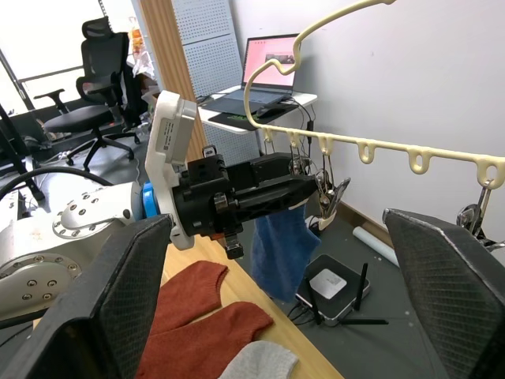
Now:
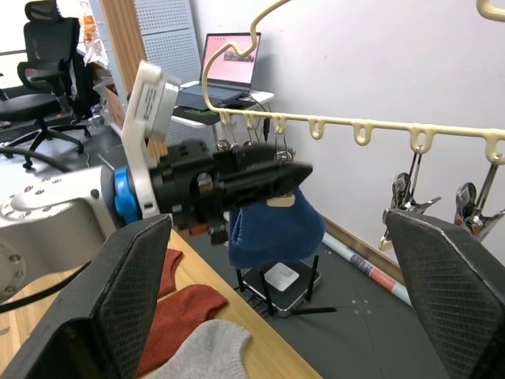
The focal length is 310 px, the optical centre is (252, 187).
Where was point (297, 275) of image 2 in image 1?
[344, 282]
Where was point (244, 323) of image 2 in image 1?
[290, 345]
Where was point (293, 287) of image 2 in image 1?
[341, 294]
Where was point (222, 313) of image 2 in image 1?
[268, 334]
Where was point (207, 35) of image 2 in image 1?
[248, 40]
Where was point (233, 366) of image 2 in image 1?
out of view
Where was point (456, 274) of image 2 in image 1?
on the gripper
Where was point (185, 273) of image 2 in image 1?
[231, 289]
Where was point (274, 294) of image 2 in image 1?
[321, 301]
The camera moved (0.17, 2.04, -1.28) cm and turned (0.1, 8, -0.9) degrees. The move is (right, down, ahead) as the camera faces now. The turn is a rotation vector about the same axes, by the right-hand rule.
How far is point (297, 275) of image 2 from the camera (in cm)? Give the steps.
Same point in image 1: (344, 282)
Lens distortion: small
Corrected for the turn = (344, 282) rotated by (-0.1, -8, 0.9) degrees = (297, 281)
Parallax in y = 281 − 275 = 6 px, too small to triangulate
Estimated depth ≈ 110.8 cm
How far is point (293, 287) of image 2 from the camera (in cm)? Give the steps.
Same point in image 1: (341, 294)
Lens distortion: small
Corrected for the turn = (341, 294) rotated by (-0.1, -8, 0.9) degrees = (294, 293)
Parallax in y = 293 − 287 = 6 px, too small to triangulate
Estimated depth ≈ 106.5 cm
